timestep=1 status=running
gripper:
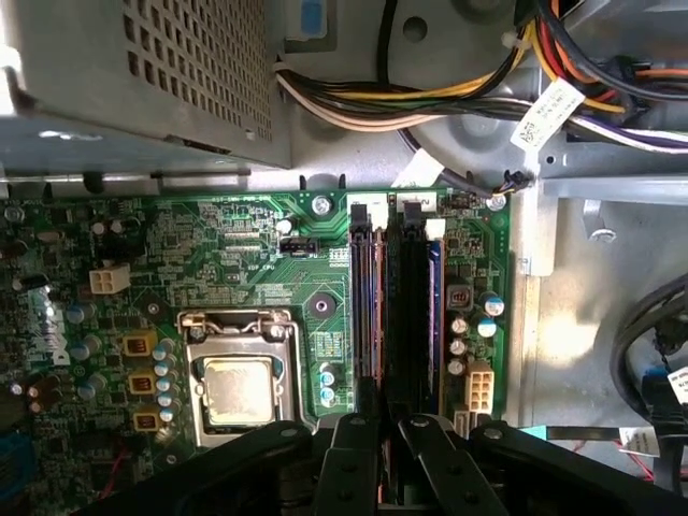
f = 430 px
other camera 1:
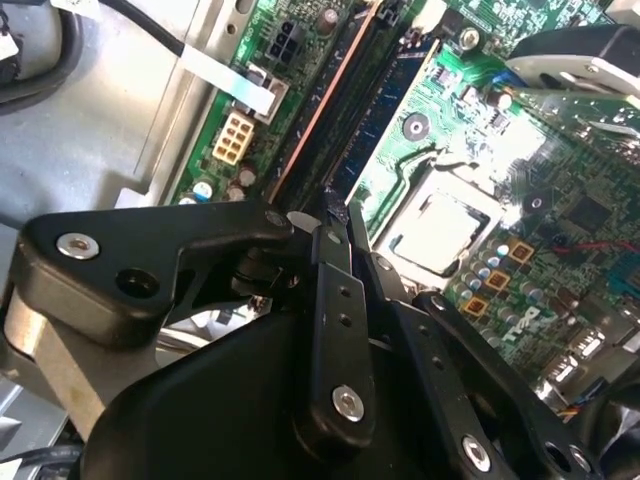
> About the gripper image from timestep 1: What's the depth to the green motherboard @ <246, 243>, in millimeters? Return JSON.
{"result_mm": 182}
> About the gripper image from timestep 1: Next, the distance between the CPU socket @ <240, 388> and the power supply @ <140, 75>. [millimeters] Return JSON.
{"result_mm": 157}
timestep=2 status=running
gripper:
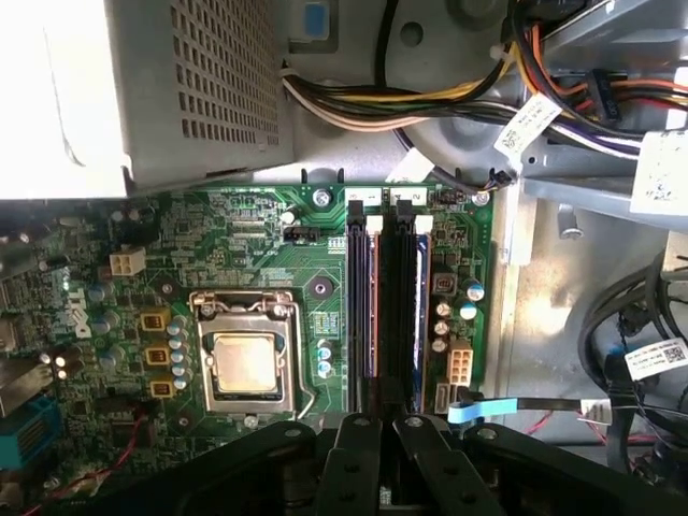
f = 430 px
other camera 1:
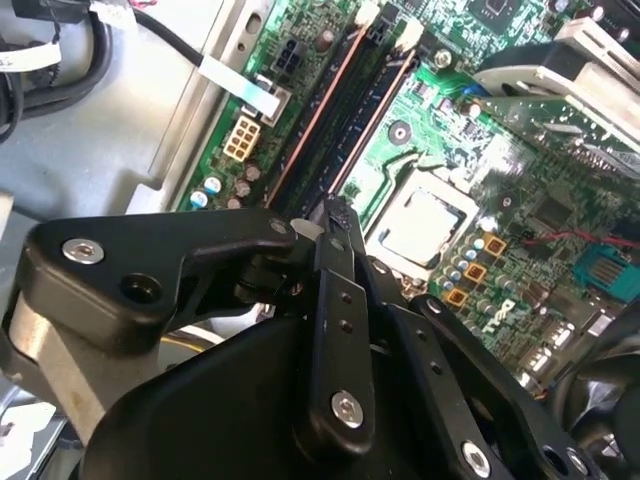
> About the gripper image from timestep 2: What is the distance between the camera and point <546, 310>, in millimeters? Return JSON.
{"result_mm": 225}
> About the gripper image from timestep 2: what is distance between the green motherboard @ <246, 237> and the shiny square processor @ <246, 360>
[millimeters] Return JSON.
{"result_mm": 62}
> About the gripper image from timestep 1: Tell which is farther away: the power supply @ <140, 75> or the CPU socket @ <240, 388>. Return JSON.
{"result": "CPU socket"}
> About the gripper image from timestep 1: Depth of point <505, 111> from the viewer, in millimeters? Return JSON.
{"result_mm": 164}
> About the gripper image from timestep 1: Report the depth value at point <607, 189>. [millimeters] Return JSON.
{"result_mm": 128}
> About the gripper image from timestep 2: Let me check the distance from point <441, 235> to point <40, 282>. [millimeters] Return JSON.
{"result_mm": 198}
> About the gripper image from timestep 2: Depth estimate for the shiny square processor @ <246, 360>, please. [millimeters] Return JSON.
{"result_mm": 210}
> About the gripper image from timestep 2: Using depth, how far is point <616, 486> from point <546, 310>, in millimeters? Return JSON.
{"result_mm": 153}
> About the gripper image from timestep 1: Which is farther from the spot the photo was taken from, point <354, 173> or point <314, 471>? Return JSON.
{"result": "point <354, 173>"}
